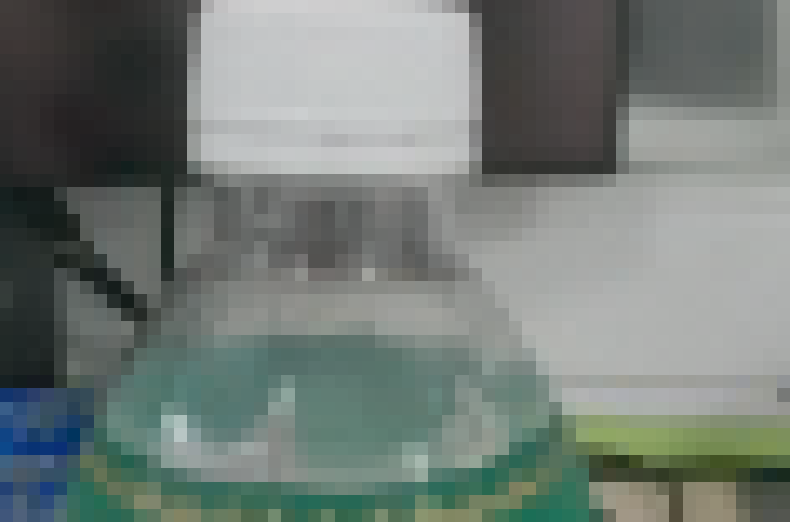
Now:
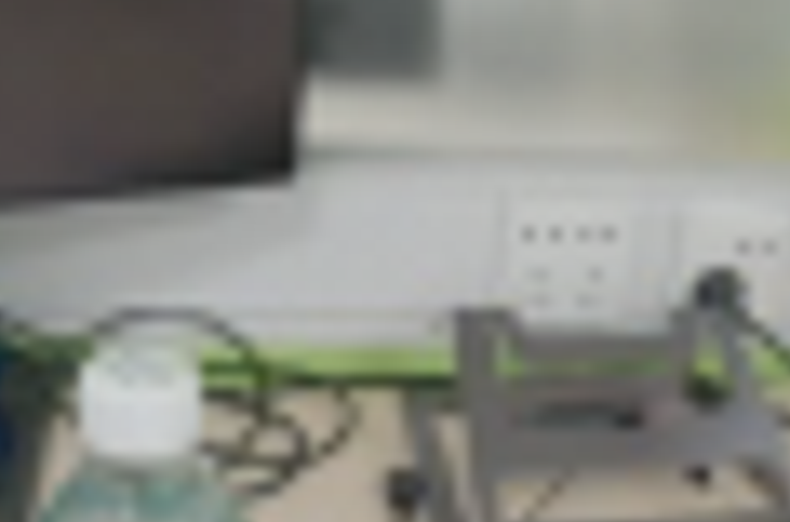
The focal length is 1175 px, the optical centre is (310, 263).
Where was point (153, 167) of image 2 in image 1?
hidden
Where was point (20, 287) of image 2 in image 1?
hidden
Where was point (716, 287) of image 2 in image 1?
out of view
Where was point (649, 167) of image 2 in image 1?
out of view
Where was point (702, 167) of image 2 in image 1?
out of view
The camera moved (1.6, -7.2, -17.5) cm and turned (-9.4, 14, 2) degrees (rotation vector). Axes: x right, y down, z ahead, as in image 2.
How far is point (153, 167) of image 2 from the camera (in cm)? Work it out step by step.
In image 1: hidden, so can't triangulate
Depth: about 61.9 cm
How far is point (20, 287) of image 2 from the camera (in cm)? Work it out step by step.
In image 1: hidden, so can't triangulate
Depth: about 70.8 cm
